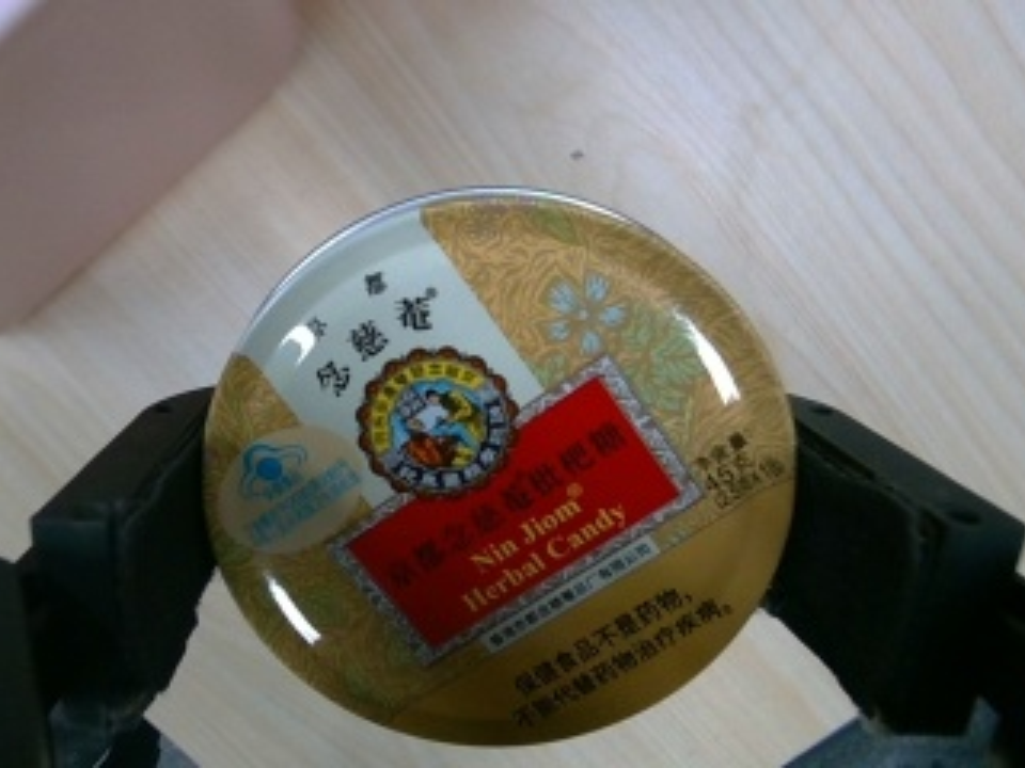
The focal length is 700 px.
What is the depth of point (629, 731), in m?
0.253
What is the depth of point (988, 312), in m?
0.217
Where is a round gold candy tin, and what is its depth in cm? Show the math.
Pixel: (501, 443)
Edges: (296, 270), (697, 670)
Apparent size = √((697 − 296)² + (670 − 270)²) = 566 px
Physical size ≈ 6.0 cm
Depth = focal length × physical size ÷ apparent size = 700 × 6.0 ÷ 566 = 7.4 cm
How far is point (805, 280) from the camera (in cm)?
21.6
